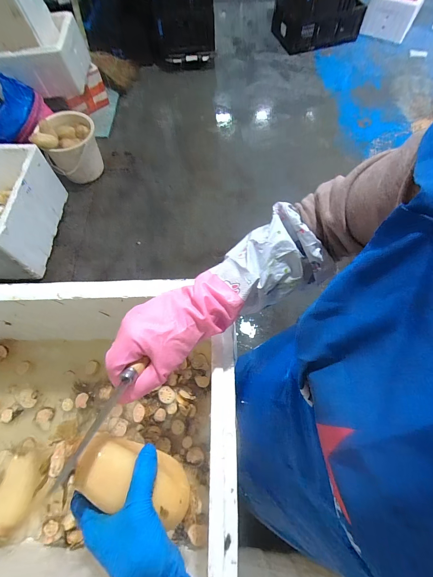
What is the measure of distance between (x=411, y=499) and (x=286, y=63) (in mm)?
2911

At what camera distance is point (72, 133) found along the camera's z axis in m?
1.64

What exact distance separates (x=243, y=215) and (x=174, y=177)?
0.54 m

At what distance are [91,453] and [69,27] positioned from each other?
2.39 m

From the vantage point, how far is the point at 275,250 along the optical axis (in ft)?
1.06

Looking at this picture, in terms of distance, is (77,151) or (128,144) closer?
(77,151)

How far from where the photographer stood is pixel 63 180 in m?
1.68

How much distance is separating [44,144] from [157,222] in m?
0.68

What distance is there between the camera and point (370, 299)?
21.1 cm

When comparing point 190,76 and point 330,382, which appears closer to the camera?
point 330,382

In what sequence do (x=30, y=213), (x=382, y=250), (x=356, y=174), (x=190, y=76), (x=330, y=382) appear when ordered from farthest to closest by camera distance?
1. (x=190, y=76)
2. (x=30, y=213)
3. (x=356, y=174)
4. (x=330, y=382)
5. (x=382, y=250)

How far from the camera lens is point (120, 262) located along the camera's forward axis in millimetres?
1503

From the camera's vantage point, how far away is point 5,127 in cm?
163.1

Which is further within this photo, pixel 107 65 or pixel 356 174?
pixel 107 65

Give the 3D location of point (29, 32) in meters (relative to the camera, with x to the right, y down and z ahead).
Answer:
(-0.980, -1.344, 1.475)

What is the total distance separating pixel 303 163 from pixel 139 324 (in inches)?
74.20

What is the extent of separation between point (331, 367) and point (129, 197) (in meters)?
1.77

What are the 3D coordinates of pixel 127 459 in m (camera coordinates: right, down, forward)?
(-0.087, 0.168, 0.276)

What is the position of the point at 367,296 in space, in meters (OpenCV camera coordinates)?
(0.114, 0.006, 0.212)

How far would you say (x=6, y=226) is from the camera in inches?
47.71

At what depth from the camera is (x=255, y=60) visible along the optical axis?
2.29 meters

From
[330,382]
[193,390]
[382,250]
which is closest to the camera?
[382,250]

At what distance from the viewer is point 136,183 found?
5.995 ft
